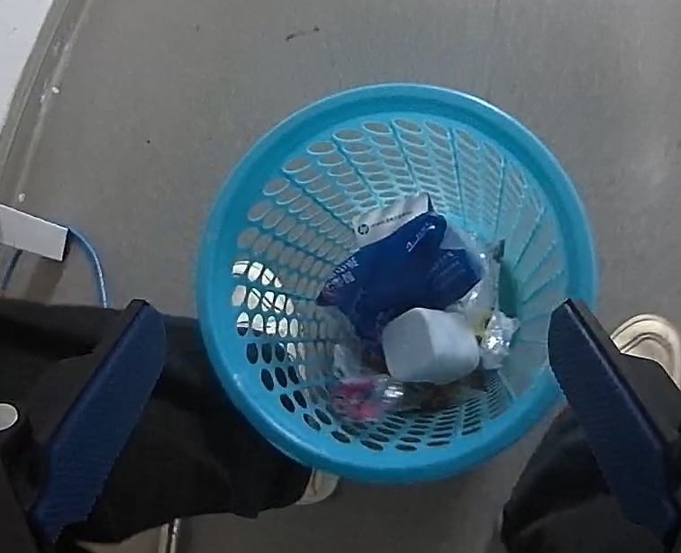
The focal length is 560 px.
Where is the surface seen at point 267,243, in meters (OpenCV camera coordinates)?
(-0.057, -0.025, 0.429)

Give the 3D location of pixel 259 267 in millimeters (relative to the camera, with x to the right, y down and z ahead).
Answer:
(-63, -7, 430)

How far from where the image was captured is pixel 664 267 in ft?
1.639

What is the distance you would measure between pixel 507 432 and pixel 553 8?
505 mm

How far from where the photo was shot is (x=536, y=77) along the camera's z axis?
566 millimetres

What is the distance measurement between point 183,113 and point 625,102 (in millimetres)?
567

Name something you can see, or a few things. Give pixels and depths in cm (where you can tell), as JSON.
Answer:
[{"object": "blue mesh wastebasket", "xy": [394, 284]}, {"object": "white table leg", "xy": [27, 232], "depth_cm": 67.8}]

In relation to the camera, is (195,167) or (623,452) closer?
(623,452)

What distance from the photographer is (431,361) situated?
41.9 centimetres

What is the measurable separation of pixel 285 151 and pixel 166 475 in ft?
0.776

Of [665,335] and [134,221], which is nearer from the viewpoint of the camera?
[665,335]

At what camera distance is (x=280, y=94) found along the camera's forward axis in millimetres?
666

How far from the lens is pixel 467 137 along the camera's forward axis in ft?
1.235

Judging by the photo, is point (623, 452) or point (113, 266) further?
point (113, 266)

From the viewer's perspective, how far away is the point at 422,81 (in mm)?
609

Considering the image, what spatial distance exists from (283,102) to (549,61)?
0.331 m

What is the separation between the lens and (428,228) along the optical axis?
0.453m

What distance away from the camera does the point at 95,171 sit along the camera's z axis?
0.748 meters
